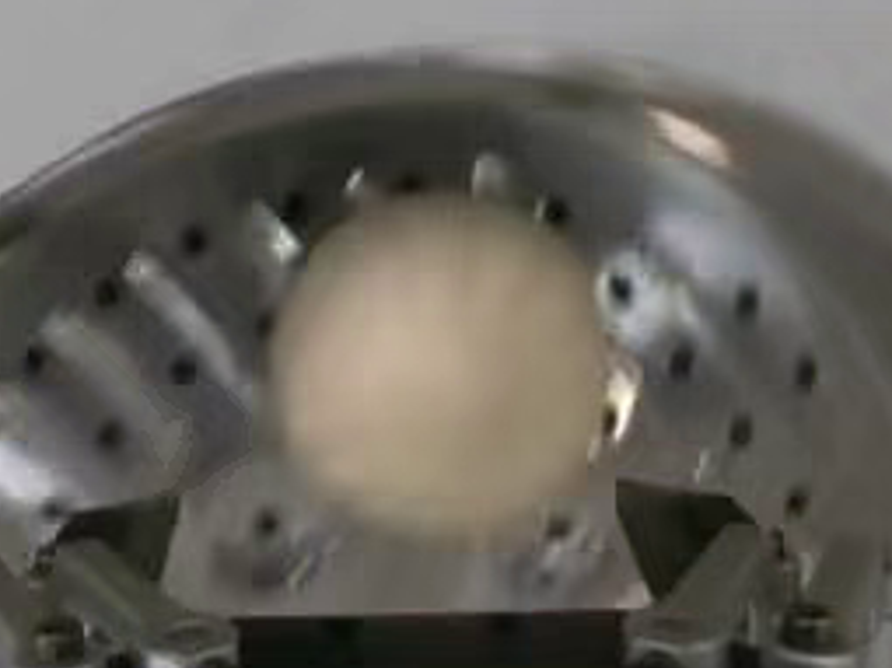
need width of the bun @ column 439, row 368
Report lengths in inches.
3.1 inches
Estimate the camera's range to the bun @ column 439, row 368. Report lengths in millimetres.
236 millimetres
